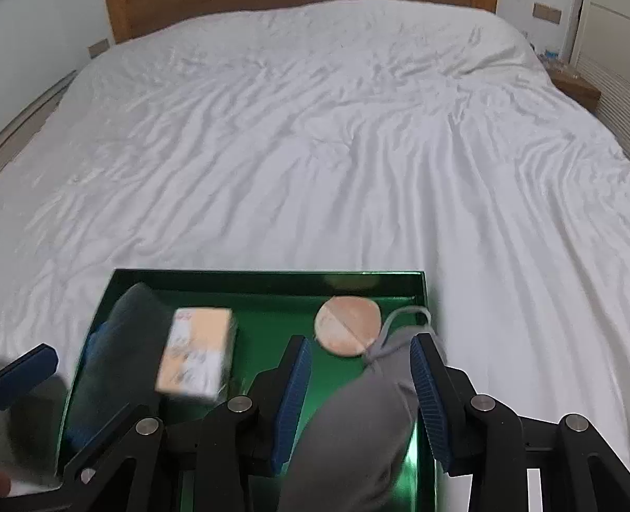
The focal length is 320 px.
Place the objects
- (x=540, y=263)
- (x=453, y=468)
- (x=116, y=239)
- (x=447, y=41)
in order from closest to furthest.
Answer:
(x=453, y=468) → (x=540, y=263) → (x=116, y=239) → (x=447, y=41)

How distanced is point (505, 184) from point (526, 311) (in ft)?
0.67

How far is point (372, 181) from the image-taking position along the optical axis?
396 mm

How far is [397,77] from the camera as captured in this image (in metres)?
0.66

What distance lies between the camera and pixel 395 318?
0.27 meters

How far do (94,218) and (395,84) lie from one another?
2.084 ft

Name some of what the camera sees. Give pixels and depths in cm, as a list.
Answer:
- blue cuff (115, 353): 20.9 cm
- shiny green tray (261, 282): 30.3 cm
- white wrinkled bedsheet (329, 139): 47.0 cm
- grey drawstring pouch (355, 447): 17.3 cm
- round peach puff (347, 327): 27.9 cm
- yellow-and-white tissue pack (198, 353): 25.2 cm

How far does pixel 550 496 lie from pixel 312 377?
22.1cm

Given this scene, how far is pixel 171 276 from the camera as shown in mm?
317

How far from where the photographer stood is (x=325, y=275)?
0.29 meters

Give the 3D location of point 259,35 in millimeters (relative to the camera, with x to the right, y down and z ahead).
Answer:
(-209, -724, 888)

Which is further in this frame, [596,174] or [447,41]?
[447,41]

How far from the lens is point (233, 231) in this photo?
364 millimetres

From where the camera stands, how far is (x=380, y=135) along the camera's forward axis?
0.47m

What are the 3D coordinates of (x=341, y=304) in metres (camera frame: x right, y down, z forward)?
(0.024, 0.044, 0.294)

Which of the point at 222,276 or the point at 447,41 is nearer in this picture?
the point at 222,276

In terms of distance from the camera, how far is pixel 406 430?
17.5cm

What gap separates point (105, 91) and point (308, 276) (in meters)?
1.10
